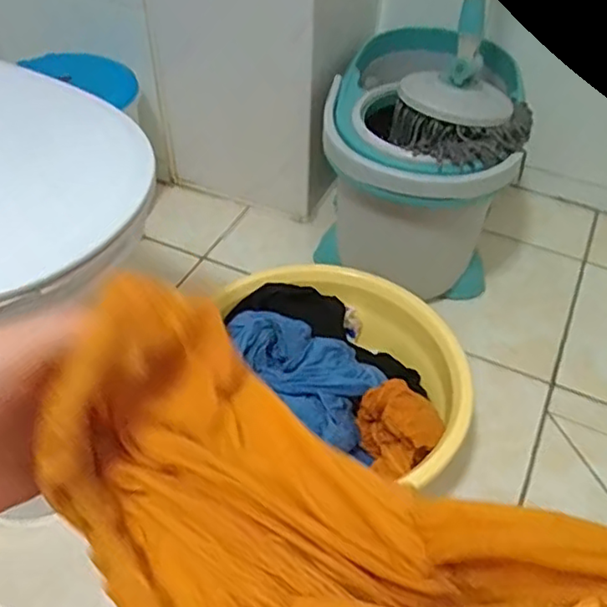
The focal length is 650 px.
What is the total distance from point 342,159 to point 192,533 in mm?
709

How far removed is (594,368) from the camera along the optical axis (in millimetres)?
1044

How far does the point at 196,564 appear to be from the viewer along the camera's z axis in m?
0.278

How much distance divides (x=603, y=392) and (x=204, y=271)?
68.9 cm

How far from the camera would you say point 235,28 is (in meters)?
1.111

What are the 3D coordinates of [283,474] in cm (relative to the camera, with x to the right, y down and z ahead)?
(-0.9, 7.5, 28.2)

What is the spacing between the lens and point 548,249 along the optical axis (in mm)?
1201

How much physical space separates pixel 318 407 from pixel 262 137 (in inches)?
24.25

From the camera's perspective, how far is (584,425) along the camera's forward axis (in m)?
0.941

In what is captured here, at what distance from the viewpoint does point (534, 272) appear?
1165mm

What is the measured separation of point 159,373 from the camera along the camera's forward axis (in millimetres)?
274

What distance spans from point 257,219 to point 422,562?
1.025 metres

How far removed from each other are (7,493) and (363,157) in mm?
730

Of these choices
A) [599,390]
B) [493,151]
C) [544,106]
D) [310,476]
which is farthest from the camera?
[544,106]

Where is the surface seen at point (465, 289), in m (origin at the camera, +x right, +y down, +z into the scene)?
(0.274, -0.023, 1.094)

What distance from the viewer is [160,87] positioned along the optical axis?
122.6 centimetres

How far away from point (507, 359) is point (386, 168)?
367mm

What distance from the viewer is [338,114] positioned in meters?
0.936

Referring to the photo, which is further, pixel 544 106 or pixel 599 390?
pixel 544 106

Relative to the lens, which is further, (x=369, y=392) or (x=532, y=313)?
(x=532, y=313)

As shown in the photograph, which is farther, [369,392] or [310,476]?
[369,392]

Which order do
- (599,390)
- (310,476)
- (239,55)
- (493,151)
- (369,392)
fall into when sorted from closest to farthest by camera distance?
(310,476) < (369,392) < (493,151) < (599,390) < (239,55)

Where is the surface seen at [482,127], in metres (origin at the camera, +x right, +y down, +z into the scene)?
(0.244, -0.240, 0.883)
